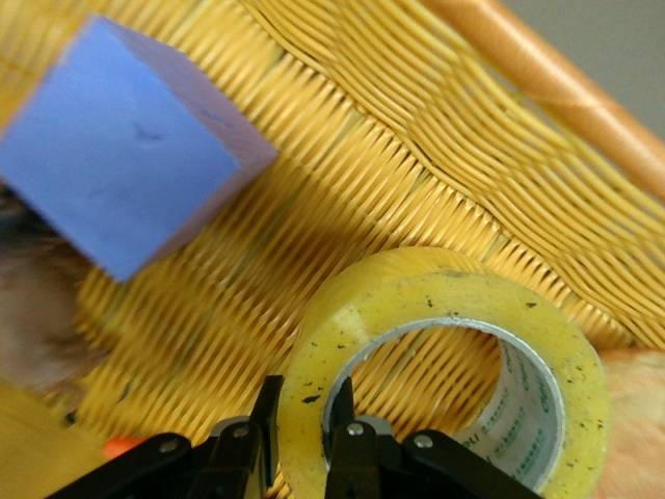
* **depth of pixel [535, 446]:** 140 mm.
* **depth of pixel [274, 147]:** 182 mm.
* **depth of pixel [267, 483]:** 125 mm.
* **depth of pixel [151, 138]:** 123 mm.
